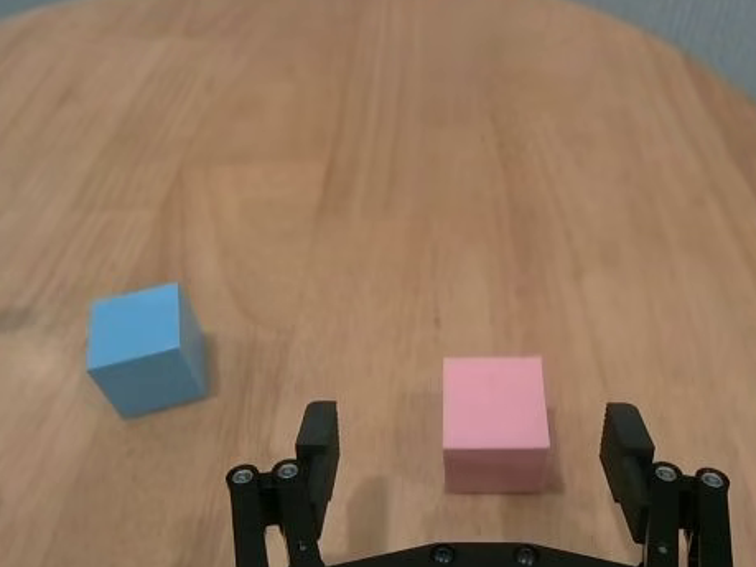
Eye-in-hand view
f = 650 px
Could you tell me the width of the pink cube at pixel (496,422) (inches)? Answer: Around 1.2 in across.
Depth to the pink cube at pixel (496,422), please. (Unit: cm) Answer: I'd say 18.4 cm.
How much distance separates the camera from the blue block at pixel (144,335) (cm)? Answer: Approximately 21.4 cm.
